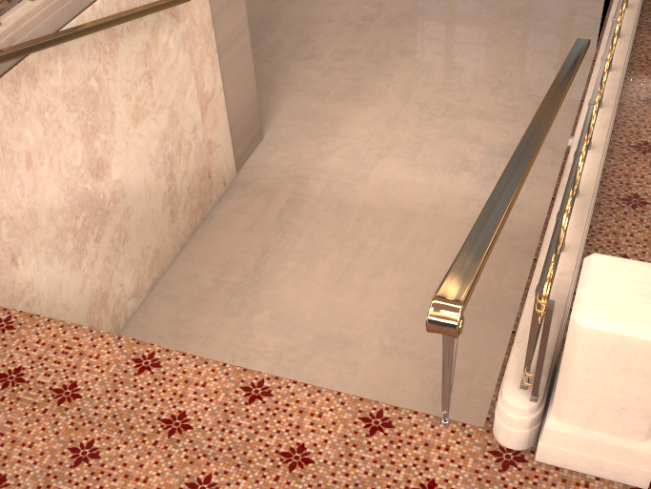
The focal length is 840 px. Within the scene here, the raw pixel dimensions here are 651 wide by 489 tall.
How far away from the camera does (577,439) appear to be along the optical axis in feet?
10.6

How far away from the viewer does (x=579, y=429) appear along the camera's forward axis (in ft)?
10.5

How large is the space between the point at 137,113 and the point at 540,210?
447 cm

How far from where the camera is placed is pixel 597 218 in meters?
4.54

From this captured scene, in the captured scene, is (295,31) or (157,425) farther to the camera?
(295,31)

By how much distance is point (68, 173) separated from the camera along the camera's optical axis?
7079mm

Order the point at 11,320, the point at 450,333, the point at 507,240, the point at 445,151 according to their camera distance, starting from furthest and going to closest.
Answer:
1. the point at 445,151
2. the point at 507,240
3. the point at 11,320
4. the point at 450,333

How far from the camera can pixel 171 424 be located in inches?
143

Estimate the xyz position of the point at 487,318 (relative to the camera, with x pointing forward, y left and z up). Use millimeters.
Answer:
(8145, -1578, -726)

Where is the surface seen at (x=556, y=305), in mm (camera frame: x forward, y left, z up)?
(3695, -1018, -270)

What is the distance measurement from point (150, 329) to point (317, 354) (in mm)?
1726

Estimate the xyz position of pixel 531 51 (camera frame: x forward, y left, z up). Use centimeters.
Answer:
(1214, -293, 273)

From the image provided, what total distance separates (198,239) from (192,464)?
6.02m

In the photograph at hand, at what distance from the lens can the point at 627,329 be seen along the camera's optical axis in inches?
111

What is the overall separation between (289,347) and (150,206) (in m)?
2.00

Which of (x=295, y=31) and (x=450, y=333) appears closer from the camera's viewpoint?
(x=450, y=333)

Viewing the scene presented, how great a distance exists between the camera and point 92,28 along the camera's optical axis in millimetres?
6744

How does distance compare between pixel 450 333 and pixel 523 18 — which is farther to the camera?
pixel 523 18

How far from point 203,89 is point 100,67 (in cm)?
191

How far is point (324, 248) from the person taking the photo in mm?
9102

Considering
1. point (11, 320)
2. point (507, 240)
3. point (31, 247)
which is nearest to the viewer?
point (11, 320)

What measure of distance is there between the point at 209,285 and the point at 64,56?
2.88 meters

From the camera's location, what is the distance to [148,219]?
8.45 metres
